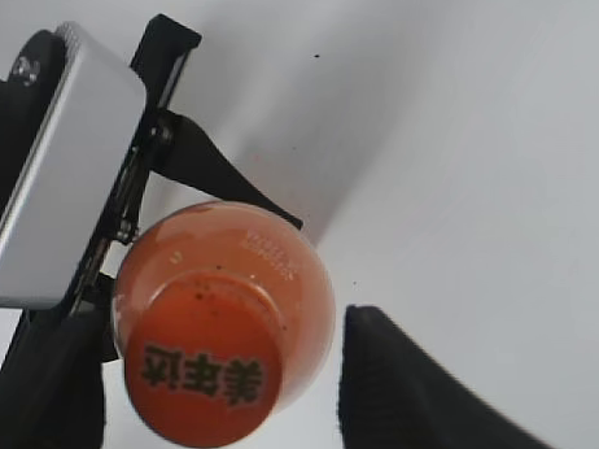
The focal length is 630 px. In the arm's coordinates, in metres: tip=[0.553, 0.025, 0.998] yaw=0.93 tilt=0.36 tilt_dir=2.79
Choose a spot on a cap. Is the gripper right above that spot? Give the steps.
Cap: at (208, 374)
Where the gripper would land: (223, 358)
Gap right in the image ~ -0.003 m
Gap up in the image ~ -0.001 m
Image right, in the arm's axes = (cos(yaw), sin(yaw)) = (cos(0.93), sin(0.93)) = (0.598, 0.802)
Image up, in the arm's axes = (-sin(yaw), cos(yaw)) = (-0.802, 0.598)
Move = gap right * image right + gap up * image up = -0.003 * (0.598, 0.802) + (-0.001) * (-0.802, 0.598) = (-0.001, -0.003) m
New position = tip + move = (0.553, 0.025) + (-0.001, -0.003) = (0.552, 0.022) m
Length of the move = sqrt((-0.001)**2 + (-0.003)**2) = 0.003 m
Lined up (within 0.02 m)? 0.003 < 0.02, so yes
